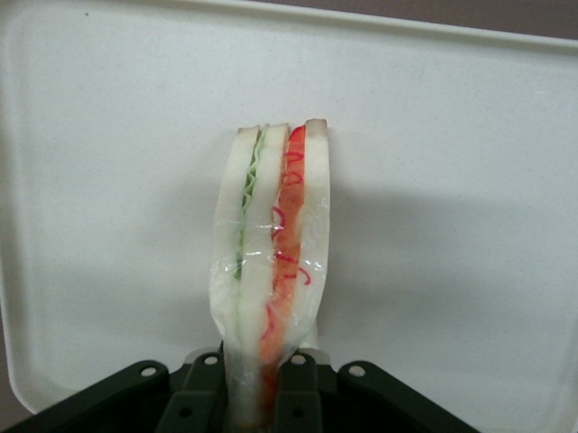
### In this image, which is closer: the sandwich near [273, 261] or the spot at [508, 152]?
sandwich near [273, 261]

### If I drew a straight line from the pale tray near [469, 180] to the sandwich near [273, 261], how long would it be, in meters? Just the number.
0.135

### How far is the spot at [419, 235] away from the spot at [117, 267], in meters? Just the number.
0.185

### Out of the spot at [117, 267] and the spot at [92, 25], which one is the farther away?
spot at [117, 267]

